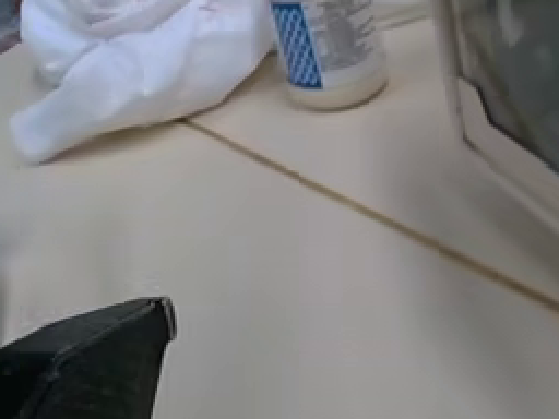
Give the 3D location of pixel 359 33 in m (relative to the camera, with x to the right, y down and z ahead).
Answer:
(0.043, -0.092, 0.459)

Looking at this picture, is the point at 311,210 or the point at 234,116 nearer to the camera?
the point at 311,210

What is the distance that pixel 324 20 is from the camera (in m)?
0.45

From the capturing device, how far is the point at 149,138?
50.5 centimetres

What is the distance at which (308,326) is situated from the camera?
330 mm

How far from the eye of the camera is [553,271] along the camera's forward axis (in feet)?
1.04

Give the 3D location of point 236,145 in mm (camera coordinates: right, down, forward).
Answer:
(-21, -34, 474)

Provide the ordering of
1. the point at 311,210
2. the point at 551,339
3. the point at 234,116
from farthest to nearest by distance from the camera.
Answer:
the point at 234,116
the point at 311,210
the point at 551,339

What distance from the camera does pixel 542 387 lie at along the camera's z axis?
27.0 centimetres

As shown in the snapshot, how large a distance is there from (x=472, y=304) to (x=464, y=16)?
0.11 meters

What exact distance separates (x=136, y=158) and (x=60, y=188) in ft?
0.14

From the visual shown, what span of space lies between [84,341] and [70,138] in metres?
0.43

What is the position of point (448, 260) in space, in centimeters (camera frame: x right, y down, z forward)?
(6.7, 2.0, 33.9)

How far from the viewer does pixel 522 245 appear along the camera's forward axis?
1.095 ft

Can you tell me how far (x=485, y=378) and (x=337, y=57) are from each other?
228mm

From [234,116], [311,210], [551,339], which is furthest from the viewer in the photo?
[234,116]

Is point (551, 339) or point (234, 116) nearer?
point (551, 339)

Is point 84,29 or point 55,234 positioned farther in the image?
point 84,29

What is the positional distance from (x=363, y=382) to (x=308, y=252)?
88 millimetres

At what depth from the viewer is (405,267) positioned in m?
0.34

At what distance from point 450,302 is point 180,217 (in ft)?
0.51

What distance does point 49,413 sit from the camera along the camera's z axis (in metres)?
0.07

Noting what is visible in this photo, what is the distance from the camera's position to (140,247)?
0.41 m
